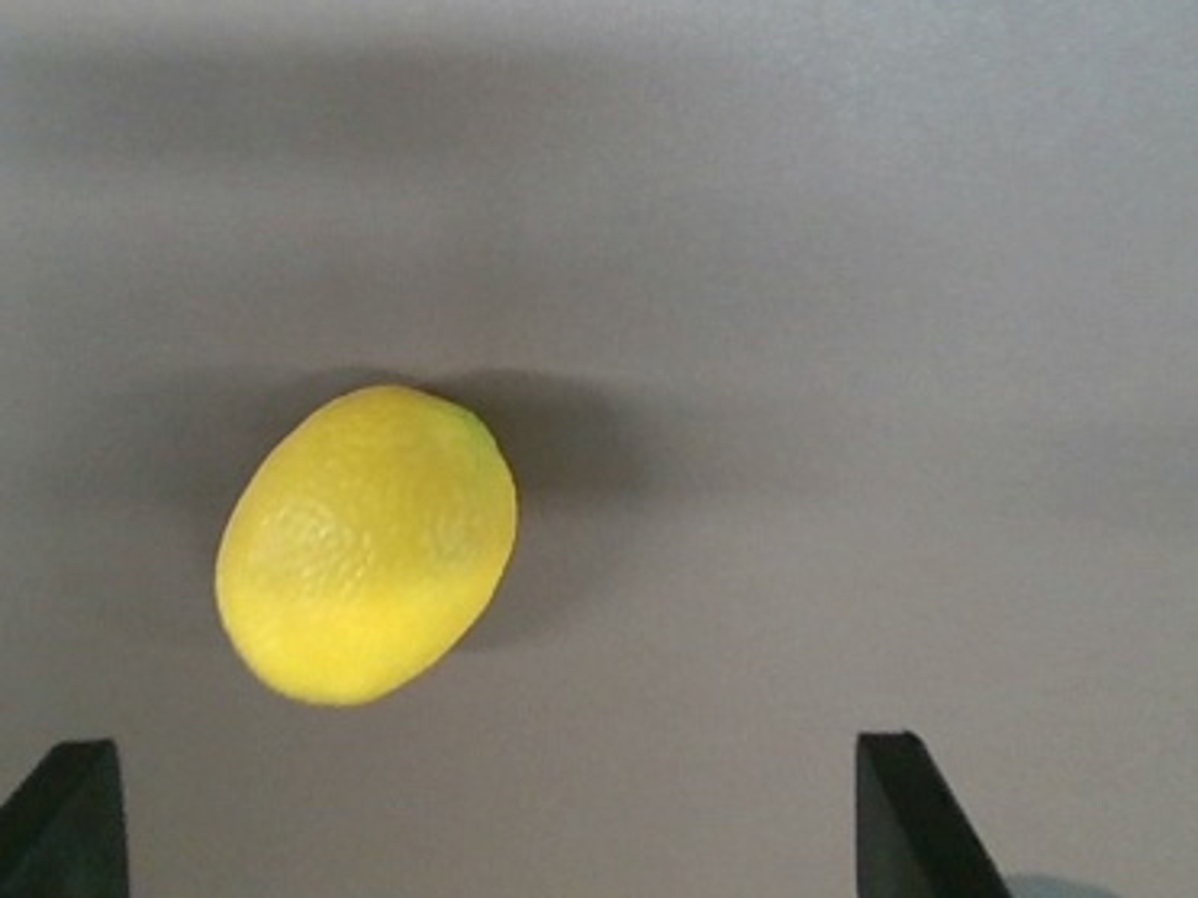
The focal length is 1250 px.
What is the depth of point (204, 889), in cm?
32.9
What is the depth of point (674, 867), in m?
0.322
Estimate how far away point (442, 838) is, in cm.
32.3
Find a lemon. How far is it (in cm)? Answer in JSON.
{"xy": [368, 535], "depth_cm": 25.3}
